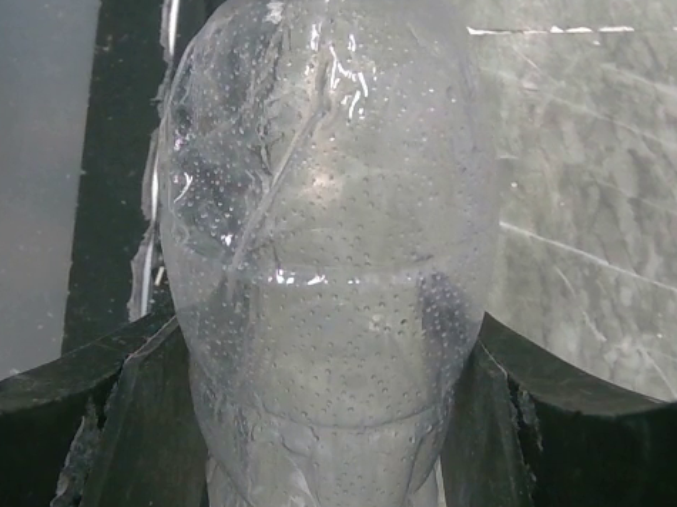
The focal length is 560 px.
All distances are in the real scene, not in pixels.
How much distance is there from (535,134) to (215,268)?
0.28 meters

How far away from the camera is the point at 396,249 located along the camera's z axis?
71mm

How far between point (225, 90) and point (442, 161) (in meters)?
0.03

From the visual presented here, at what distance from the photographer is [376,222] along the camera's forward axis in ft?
0.23

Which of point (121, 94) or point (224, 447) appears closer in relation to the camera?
point (224, 447)

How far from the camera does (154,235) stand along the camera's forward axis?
13.34 inches

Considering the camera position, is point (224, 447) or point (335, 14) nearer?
point (335, 14)

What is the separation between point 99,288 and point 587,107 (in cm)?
30.5

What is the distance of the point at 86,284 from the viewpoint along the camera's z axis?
342 mm

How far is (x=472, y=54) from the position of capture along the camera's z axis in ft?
1.05

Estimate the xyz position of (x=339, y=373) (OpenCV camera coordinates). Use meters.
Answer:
(0.000, 0.016, 0.075)

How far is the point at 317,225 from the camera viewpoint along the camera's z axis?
0.07 m

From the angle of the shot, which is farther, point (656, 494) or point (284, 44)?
point (284, 44)

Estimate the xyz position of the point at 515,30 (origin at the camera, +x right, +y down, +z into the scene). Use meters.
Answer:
(0.104, -0.131, 0.320)

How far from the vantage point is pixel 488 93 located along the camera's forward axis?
1.044ft

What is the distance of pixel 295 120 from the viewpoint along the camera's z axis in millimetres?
69

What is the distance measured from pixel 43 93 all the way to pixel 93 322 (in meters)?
0.16
